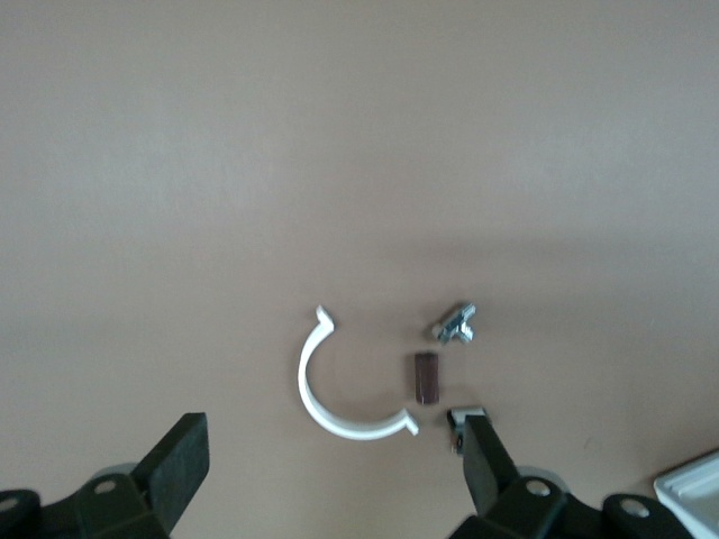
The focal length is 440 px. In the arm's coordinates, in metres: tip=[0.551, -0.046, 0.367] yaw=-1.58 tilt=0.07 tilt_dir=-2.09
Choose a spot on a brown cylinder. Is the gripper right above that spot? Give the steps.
Brown cylinder: pixel (425, 359)
Spot straight below the gripper: (335, 287)
Gap right in the image ≈ 0.108 m
Gap up in the image ≈ -0.089 m
Image right, in the arm's axes = (cos(yaw), sin(yaw)) = (cos(-1.58), sin(-1.58)) = (-0.009, -1.000)
Image up, in the arm's axes = (-sin(yaw), cos(yaw)) = (1.000, -0.009)
Move = gap right × image right + gap up × image up = 0.108 × (-0.009, -1.000) + (-0.089) × (1.000, -0.009) = (-0.090, -0.107) m
Goal = tip + move = (0.551, -0.046) + (-0.090, -0.107) = (0.461, -0.153) m
Distance to move = √((-0.090)² + (-0.107)²) = 0.140 m
Lined up (within 0.02 m)? 0.140 ≥ 0.02, so no
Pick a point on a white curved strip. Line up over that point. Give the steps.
White curved strip: pixel (345, 429)
Spot straight below the gripper: (335, 287)
Gap right in the image ≈ 0.009 m
Gap up in the image ≈ -0.178 m
Image right, in the arm's axes = (cos(yaw), sin(yaw)) = (cos(-1.58), sin(-1.58)) = (-0.009, -1.000)
Image up, in the arm's axes = (-sin(yaw), cos(yaw)) = (1.000, -0.009)
Move = gap right × image right + gap up × image up = 0.009 × (-0.009, -1.000) + (-0.178) × (1.000, -0.009) = (-0.178, -0.007) m
Goal = tip + move = (0.551, -0.046) + (-0.178, -0.007) = (0.373, -0.053) m
Distance to move = √((-0.178)² + (-0.007)²) = 0.178 m
Lined up already (within 0.02 m)? 0.178 ≥ 0.02, so no
